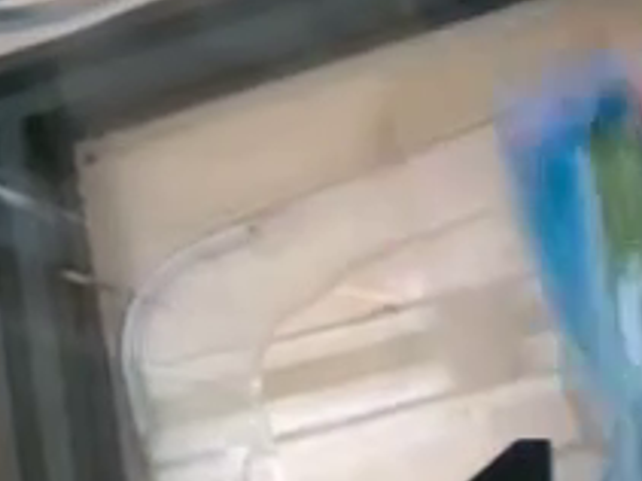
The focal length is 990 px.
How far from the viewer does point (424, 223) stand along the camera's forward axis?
9.14 inches

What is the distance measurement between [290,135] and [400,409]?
7.2 centimetres

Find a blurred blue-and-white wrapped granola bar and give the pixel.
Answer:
(622,458)

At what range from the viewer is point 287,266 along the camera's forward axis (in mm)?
240

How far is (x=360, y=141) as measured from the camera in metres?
0.243

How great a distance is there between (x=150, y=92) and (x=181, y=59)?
1.2cm

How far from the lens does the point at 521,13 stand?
0.237m

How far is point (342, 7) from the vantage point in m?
0.239

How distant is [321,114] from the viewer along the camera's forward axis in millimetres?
248

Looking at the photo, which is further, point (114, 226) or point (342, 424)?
point (114, 226)

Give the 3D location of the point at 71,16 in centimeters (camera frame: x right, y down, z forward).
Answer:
(-5.8, -5.3, 26.2)

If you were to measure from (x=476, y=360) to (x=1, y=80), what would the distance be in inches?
5.26

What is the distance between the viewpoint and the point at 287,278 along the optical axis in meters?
0.239

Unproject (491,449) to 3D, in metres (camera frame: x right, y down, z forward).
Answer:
(0.037, 0.046, 0.213)

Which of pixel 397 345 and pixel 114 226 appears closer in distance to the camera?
pixel 397 345

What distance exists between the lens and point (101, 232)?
0.835 feet

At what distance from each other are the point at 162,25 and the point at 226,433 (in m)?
0.096
